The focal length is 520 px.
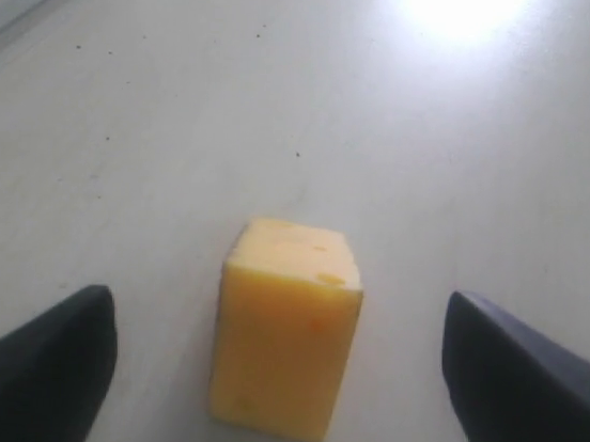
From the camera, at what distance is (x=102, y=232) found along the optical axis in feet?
0.609

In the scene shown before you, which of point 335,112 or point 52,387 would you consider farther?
point 335,112

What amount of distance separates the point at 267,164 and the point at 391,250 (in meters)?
0.061

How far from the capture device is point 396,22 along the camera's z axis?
28.0 centimetres

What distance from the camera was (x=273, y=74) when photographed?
24.7 centimetres

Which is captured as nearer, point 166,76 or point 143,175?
point 143,175

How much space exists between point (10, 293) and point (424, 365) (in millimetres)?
131

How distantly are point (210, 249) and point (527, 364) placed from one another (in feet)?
0.392

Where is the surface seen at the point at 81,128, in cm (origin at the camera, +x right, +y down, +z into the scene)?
(-8.9, -3.9, 21.9)

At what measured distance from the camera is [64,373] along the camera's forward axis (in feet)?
0.280

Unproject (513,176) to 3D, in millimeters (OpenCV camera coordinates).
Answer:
(87, -18, 210)

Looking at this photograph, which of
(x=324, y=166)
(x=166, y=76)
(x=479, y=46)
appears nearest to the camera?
(x=324, y=166)

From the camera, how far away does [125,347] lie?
112 mm

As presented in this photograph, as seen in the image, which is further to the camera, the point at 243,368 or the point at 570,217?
the point at 570,217

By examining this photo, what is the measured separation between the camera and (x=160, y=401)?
0.149 meters

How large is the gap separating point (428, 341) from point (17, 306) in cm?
12.8

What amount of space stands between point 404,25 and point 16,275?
220mm

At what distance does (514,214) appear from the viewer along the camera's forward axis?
198 mm

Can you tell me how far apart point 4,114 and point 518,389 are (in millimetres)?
221

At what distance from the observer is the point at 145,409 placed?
5.83 inches

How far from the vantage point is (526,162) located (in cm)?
21.5

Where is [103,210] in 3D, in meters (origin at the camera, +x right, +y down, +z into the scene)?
(-0.070, -0.004, 0.192)

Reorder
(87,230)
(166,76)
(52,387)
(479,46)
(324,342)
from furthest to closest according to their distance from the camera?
(479,46), (166,76), (87,230), (324,342), (52,387)
